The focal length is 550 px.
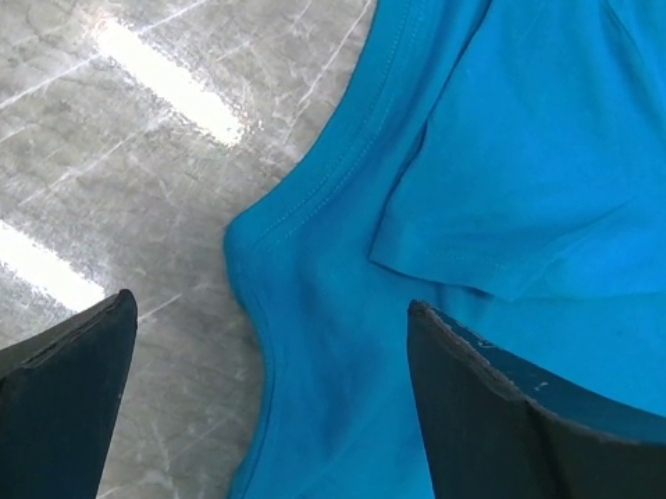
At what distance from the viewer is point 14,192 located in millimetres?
217

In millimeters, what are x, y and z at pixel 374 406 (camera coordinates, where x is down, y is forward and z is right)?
(79, 276, 21)

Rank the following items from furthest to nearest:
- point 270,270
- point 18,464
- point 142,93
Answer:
1. point 270,270
2. point 142,93
3. point 18,464

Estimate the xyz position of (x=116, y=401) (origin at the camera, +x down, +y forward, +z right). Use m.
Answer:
(0.038, 0.131, -0.054)

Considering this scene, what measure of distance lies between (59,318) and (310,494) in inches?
5.89

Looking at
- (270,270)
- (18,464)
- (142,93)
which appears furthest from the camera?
(270,270)

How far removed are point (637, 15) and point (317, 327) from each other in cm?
22.0

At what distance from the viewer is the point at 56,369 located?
0.317 feet

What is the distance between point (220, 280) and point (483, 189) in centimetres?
13.5

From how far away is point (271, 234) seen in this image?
9.71 inches

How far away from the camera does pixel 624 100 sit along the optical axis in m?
0.285

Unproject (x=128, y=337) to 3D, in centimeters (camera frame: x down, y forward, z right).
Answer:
(2.3, 14.1, -5.4)

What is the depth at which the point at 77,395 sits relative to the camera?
106 millimetres

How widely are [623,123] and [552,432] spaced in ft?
0.863

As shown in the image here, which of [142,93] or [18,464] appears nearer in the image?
[18,464]

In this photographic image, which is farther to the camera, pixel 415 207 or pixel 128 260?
pixel 415 207

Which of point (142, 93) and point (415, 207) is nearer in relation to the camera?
point (142, 93)

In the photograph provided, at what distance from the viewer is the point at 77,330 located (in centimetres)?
11.0

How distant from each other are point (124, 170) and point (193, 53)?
2.31 inches

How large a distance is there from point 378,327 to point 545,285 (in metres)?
0.088

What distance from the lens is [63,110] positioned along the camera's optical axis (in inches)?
8.57

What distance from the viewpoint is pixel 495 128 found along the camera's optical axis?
27.0 cm

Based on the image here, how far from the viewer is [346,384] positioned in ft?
0.884
